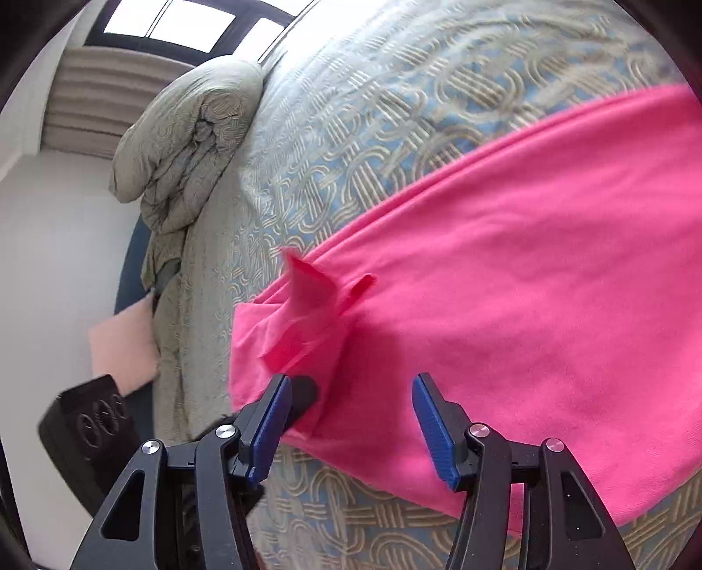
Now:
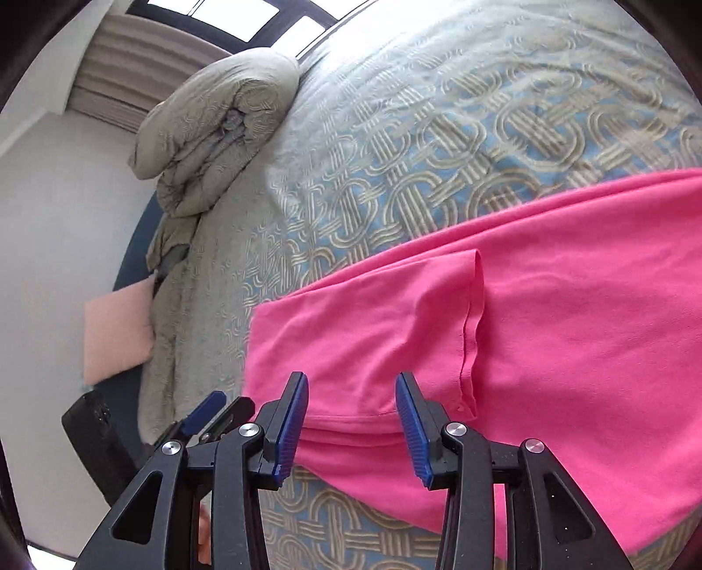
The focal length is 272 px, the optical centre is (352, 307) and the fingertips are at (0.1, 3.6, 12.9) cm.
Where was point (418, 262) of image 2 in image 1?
[371, 231]
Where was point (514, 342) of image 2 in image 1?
[470, 290]
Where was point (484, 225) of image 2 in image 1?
[428, 184]
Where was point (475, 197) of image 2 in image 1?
[421, 160]
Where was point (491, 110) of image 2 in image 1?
[431, 76]
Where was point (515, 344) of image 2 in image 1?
[471, 292]
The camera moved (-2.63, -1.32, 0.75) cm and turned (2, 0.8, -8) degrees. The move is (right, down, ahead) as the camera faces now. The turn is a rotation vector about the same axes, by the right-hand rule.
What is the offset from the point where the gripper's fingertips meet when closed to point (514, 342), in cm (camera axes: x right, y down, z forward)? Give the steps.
In image 1: (470, 290)
Lens distortion: too large to triangulate
Estimated depth: about 11.9 cm
Right of the camera: about 8.3 cm
Down from the camera: about 1.8 cm
From the fingertips = (right, down, depth) - fingertips = (8.3, 1.8, 11.9) - (0.1, 3.6, 12.9) = (8.2, -1.8, -1.0) cm
Would closing now pinch that exact spot? no
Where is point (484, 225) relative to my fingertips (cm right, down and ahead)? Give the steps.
In image 1: (428, 184)
Lens distortion: too large to triangulate
Estimated depth: about 14.6 cm
Right of the camera: about 8.1 cm
Down from the camera: about -5.0 cm
From the fingertips = (right, down, depth) - fingertips = (8.1, -5.0, 14.6) - (0.1, 3.6, 12.9) = (8.0, -8.6, 1.7) cm
Would closing now pinch that exact spot? no
